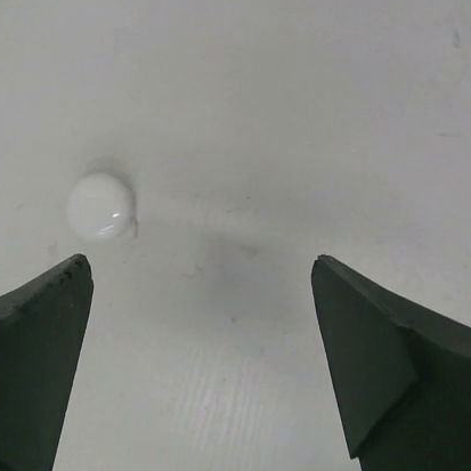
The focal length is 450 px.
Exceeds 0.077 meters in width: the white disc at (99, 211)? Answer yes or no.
no

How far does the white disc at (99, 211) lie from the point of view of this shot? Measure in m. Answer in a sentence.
It's 0.317 meters away.

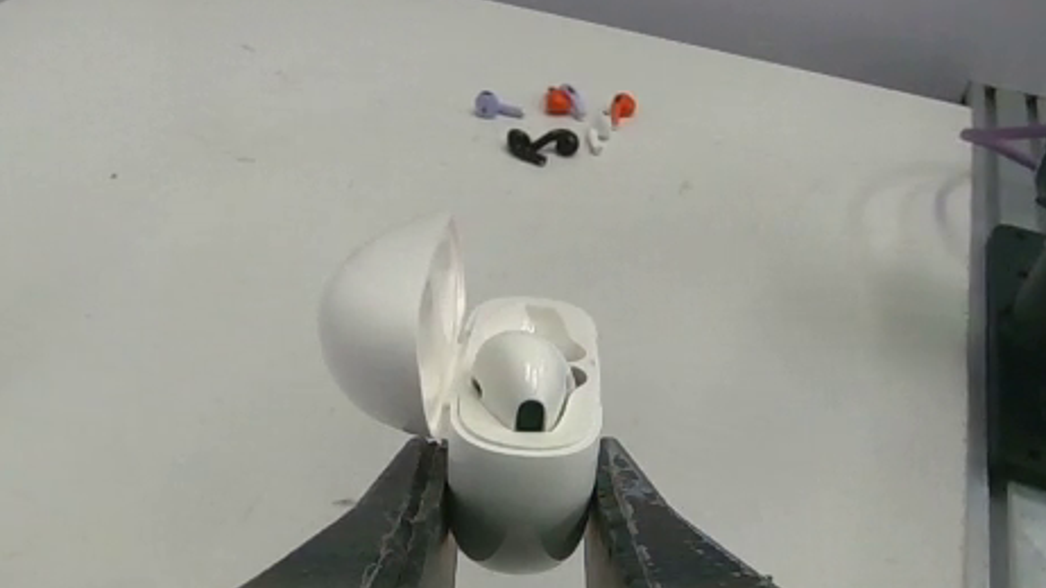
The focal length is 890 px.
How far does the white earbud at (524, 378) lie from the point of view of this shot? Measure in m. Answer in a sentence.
It's 0.116 meters away.

